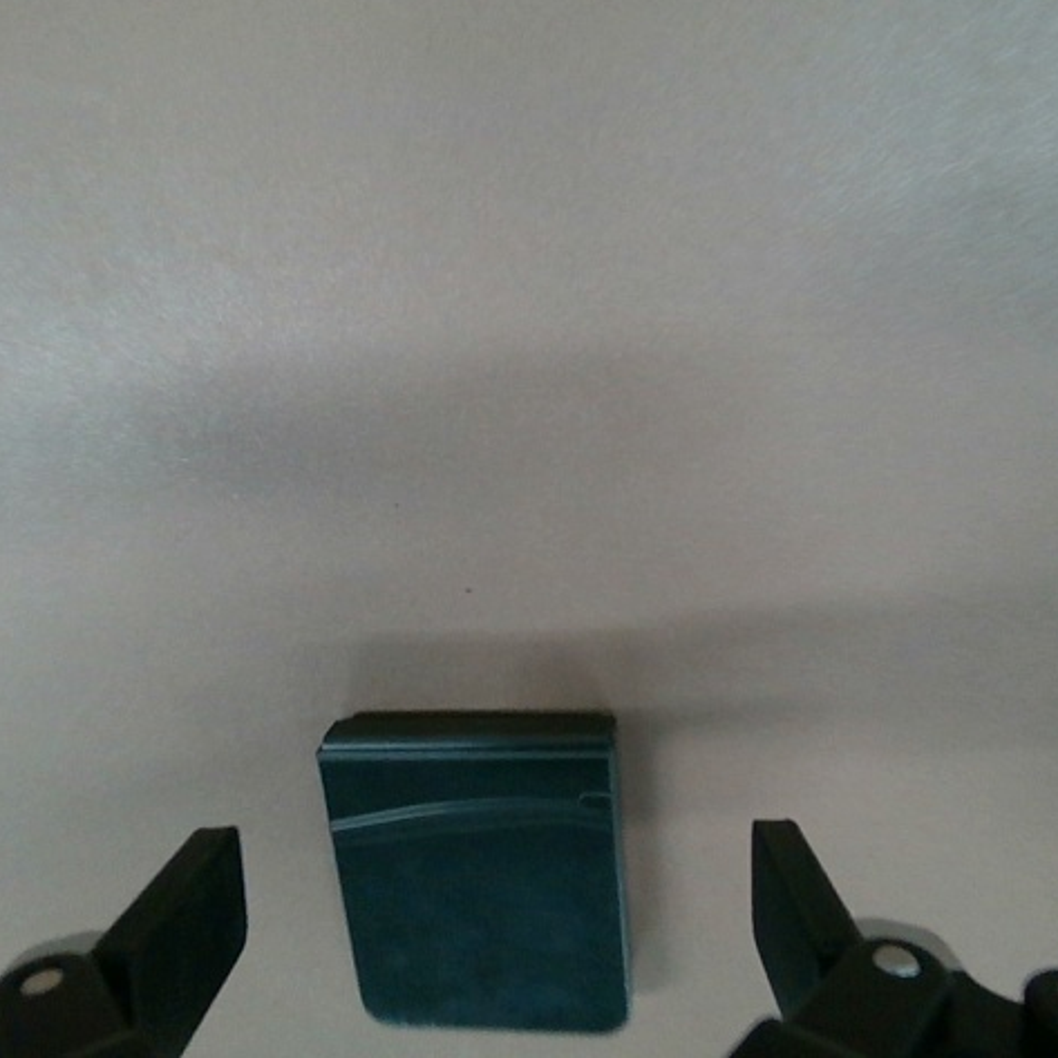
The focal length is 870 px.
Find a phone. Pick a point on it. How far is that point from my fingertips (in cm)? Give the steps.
Where the fingertips would meet: pixel (498, 839), depth ≈ 16.4 cm
Phone: pixel (477, 868), depth ≈ 20.2 cm
Forward = object depth - fingertip depth = 20.2 - 16.4 = 3.8 cm
Right of the fingertips ≈ -0.7 cm
Down from the fingertips ≈ 2.1 cm
Distance = sqrt(forward^2 + right^2 + down^2) = sqrt(3.8^2 + (-0.7)^2 + 2.1^2) = 4.4 cm
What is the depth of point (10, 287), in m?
0.20
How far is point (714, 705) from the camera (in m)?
0.20
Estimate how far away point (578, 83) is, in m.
0.17
